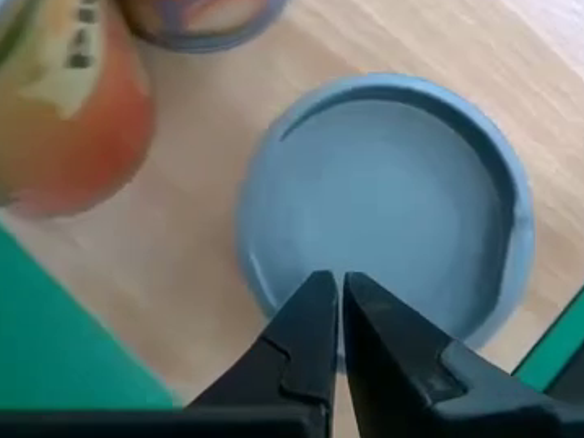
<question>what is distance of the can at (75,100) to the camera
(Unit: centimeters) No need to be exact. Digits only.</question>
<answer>11</answer>
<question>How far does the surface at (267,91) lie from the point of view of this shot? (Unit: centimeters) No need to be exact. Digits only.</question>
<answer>18</answer>
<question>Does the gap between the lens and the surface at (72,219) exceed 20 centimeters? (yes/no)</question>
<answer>no</answer>
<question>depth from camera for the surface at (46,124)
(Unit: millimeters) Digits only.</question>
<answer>103</answer>
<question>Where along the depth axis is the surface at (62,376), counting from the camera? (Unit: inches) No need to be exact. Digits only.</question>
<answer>12</answer>
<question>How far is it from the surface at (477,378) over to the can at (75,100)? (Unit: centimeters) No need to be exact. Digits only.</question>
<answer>9</answer>
